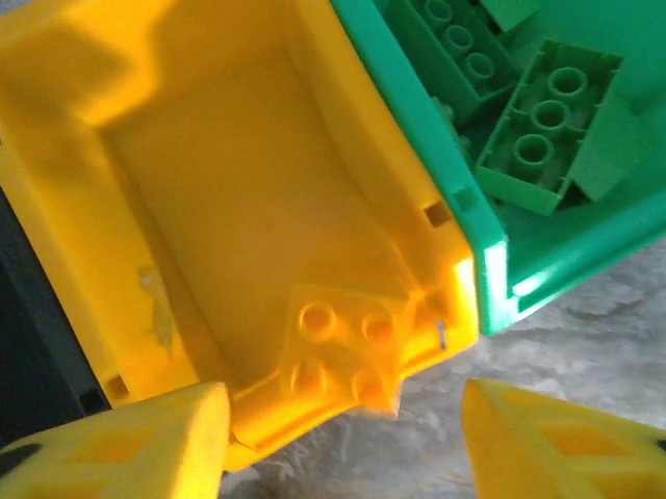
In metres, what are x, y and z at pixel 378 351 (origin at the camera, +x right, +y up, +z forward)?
(0.016, -0.040, 0.160)

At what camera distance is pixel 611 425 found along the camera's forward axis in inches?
2.63

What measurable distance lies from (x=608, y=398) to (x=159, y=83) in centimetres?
26.6

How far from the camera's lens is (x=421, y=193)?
0.127 meters

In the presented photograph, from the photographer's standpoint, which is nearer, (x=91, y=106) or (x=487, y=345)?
(x=91, y=106)

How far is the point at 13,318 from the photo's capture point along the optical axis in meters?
0.204

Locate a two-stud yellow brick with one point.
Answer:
(338, 327)

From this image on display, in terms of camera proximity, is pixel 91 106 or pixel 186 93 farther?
pixel 186 93

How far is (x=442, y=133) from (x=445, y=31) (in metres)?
0.077

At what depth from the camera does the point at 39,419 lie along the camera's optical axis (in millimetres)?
203

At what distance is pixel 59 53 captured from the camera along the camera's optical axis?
143 millimetres

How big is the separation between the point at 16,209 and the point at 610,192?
22.4cm

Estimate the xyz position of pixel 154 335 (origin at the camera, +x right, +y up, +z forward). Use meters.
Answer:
(-0.068, -0.031, 0.150)

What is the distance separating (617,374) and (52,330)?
9.76 inches

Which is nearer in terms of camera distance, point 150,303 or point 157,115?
point 150,303

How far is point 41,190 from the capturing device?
13.1cm

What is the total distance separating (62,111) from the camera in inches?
6.52

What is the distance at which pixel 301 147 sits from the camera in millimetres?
203
